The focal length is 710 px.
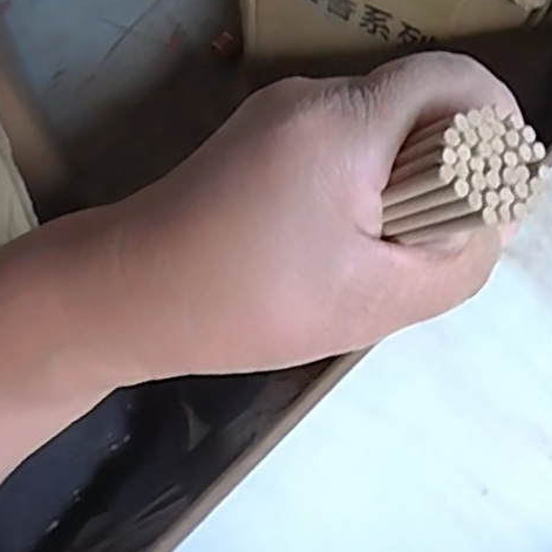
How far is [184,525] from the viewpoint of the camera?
1.078ft

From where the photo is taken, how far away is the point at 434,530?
329mm

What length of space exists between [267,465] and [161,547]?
56 mm

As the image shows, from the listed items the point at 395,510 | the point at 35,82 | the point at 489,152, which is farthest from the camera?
the point at 35,82

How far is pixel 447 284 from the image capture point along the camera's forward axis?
0.170m

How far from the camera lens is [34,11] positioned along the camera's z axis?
90.7 centimetres

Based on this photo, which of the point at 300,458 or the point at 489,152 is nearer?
the point at 489,152

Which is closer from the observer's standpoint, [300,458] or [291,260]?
[291,260]

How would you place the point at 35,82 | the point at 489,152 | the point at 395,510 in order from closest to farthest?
1. the point at 489,152
2. the point at 395,510
3. the point at 35,82

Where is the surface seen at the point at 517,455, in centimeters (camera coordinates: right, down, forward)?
(10.6, 7.7, 33.6)

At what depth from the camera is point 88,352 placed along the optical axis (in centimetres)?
18.4

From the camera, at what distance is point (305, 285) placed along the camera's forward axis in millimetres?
161

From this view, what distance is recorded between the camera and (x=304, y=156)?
0.487ft

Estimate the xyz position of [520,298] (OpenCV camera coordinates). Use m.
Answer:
(0.115, 0.009, 0.348)

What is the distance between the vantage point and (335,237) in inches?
6.19

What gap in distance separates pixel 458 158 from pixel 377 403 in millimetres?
212

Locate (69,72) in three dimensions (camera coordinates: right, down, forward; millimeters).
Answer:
(-275, -270, 911)

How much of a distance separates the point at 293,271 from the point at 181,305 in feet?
0.093

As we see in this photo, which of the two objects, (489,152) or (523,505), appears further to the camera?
(523,505)

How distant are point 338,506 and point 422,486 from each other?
38 mm

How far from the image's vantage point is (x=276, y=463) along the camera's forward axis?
335 millimetres

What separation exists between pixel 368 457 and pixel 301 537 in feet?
0.143

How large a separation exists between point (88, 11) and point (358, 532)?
30.91 inches
